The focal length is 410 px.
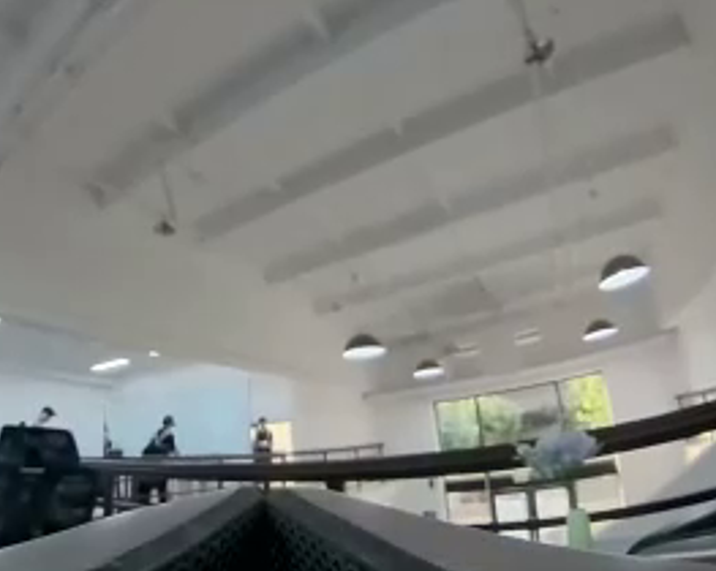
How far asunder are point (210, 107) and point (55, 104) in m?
1.180

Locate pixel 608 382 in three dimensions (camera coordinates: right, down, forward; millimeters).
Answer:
(3654, 1364, 5695)

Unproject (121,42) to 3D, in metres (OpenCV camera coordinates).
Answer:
(-1.469, -1.625, 2.142)

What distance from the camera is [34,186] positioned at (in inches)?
113.76

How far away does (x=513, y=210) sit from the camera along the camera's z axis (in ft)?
15.579

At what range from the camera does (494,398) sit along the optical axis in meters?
6.042

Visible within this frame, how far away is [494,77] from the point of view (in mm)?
3230

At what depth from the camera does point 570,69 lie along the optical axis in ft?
10.458

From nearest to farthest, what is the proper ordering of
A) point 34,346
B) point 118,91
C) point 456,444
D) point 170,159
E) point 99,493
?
point 99,493 < point 118,91 < point 170,159 < point 34,346 < point 456,444

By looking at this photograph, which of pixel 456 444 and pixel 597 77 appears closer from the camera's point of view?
pixel 597 77

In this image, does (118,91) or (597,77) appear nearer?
(118,91)

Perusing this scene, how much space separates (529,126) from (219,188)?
3.031m

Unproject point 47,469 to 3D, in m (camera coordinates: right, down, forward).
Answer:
(-1.123, 0.711, 1.175)

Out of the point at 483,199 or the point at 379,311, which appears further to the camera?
the point at 379,311

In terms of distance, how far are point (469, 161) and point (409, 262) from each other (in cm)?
178.5

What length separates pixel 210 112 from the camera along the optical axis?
2.958 m

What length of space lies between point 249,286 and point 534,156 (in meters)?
3.645

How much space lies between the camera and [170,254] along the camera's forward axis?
4.181 metres

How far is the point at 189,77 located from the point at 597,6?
3085 millimetres

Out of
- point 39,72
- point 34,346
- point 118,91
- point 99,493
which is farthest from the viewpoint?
point 34,346

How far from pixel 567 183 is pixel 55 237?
17.168 feet

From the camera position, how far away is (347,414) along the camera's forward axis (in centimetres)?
597.0

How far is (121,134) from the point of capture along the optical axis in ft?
9.454
